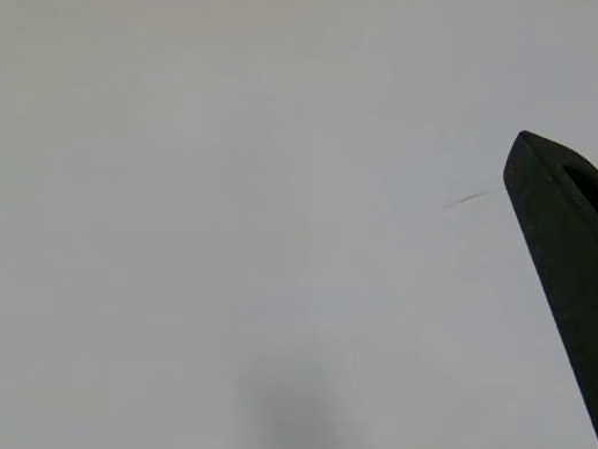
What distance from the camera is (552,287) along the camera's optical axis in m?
0.113

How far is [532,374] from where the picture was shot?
23.9 centimetres

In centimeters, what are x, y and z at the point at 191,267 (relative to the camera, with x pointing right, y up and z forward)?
(-3.6, -1.4, 25.0)

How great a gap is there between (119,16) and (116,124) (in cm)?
8.6

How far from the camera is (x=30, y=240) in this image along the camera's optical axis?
0.811 feet

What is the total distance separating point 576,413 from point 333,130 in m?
0.136

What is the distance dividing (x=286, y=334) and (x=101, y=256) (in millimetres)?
67

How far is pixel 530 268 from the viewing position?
270 mm

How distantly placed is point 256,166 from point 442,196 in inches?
2.70

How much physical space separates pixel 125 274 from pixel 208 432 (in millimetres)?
62

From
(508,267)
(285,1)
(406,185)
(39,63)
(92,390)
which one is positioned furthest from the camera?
(285,1)

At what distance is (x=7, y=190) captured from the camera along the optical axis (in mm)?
263

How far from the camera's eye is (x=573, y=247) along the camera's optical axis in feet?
0.351

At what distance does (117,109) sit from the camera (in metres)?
0.305

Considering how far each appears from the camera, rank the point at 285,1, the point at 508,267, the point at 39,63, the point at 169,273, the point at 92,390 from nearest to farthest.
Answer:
the point at 92,390 < the point at 169,273 < the point at 508,267 < the point at 39,63 < the point at 285,1

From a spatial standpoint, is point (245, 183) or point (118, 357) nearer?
point (118, 357)

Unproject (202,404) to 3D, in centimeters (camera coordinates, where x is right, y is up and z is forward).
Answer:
(-2.8, -5.1, 21.4)

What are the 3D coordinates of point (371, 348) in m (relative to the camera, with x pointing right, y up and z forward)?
(0.020, -0.037, 0.237)

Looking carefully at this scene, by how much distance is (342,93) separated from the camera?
331 mm

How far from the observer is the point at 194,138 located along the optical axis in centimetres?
29.7

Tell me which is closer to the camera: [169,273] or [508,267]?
[169,273]

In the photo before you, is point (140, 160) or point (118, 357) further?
point (140, 160)

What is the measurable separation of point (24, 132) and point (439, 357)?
6.88 inches
